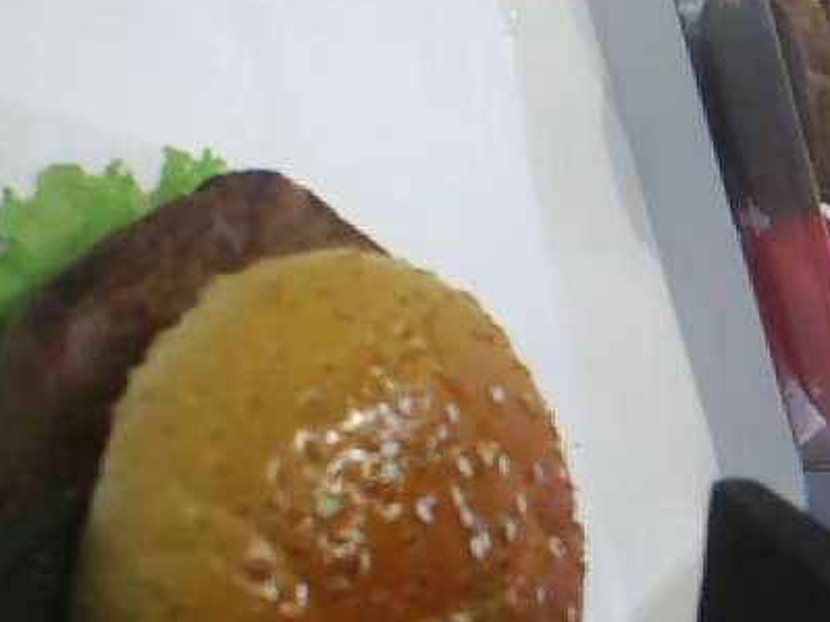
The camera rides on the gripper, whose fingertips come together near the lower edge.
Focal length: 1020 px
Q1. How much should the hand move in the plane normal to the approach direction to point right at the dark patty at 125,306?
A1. left by 3.8 centimeters and up by 2.6 centimeters

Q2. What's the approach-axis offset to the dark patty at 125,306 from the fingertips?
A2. 3.1 centimeters

